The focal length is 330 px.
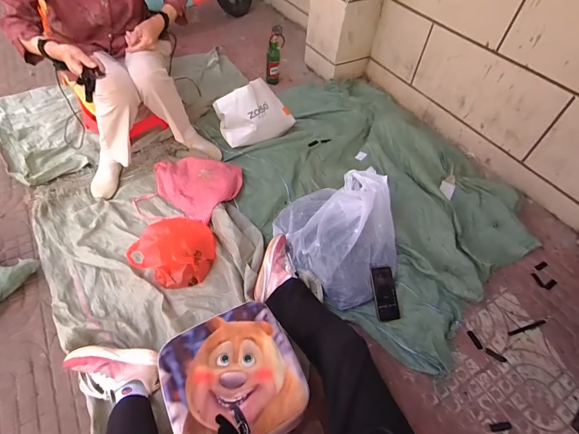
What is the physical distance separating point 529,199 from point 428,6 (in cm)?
98.5

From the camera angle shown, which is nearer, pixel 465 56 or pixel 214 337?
pixel 214 337

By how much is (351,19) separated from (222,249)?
4.523ft

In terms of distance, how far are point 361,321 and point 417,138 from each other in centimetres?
90.2

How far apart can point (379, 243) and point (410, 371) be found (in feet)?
1.261

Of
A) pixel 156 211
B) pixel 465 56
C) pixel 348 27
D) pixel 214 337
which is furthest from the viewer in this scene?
pixel 348 27

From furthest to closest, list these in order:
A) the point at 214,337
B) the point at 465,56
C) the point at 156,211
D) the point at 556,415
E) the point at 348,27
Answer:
1. the point at 348,27
2. the point at 465,56
3. the point at 156,211
4. the point at 556,415
5. the point at 214,337

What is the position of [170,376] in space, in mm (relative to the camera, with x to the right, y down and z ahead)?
(-242, 323, 670)

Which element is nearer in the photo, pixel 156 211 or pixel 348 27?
pixel 156 211

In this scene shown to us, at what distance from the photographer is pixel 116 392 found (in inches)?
32.10

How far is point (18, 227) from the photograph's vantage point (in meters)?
1.203

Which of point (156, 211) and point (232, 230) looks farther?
point (156, 211)

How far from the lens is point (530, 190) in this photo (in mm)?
1485

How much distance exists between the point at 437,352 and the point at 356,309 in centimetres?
25.6

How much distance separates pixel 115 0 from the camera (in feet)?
3.584

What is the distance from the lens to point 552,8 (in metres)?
1.127

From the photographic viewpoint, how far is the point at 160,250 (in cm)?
100.5

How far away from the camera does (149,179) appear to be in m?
1.330

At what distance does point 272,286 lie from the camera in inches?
39.88

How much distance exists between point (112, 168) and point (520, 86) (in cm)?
163.8

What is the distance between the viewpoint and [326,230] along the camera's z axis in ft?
3.407

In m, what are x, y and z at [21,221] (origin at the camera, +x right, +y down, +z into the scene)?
(-0.983, 0.016, 1.212)

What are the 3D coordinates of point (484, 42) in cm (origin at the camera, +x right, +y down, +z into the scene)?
(81.8, -73.3, 138.6)
